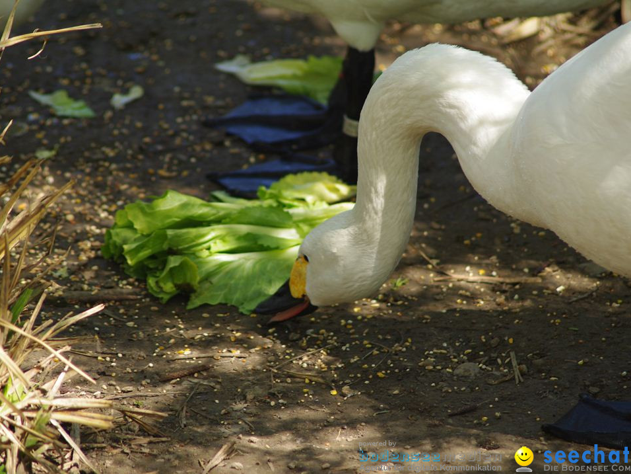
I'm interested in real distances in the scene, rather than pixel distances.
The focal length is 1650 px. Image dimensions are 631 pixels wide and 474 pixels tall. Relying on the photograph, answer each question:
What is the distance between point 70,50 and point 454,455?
9349mm

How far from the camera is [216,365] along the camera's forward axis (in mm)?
7651

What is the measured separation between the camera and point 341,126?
12258 mm

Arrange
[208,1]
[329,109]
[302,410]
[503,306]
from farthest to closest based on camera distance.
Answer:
[208,1]
[329,109]
[503,306]
[302,410]

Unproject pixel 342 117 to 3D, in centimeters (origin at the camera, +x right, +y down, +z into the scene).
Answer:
(21, -90, 1238)

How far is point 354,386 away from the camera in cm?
742

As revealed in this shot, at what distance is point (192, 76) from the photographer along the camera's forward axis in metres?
14.0

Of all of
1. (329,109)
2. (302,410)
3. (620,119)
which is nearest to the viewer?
(620,119)

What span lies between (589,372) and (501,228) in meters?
2.97

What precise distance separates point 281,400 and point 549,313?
6.14 ft

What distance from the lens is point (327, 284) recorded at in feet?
24.9

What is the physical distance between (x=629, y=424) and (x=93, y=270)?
3793 mm

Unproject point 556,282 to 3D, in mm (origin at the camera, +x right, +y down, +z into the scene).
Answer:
(1321, 249, 9019)

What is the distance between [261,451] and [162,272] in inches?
109

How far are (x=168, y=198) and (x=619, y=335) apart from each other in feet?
9.54

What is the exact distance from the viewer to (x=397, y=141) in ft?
22.9

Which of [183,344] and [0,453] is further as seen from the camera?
[183,344]

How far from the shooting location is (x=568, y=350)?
7.71m

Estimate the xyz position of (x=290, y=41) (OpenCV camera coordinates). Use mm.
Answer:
(-233, -1790, 15085)

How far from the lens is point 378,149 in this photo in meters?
7.04

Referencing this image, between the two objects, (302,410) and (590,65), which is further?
(302,410)

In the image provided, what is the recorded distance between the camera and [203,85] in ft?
45.1
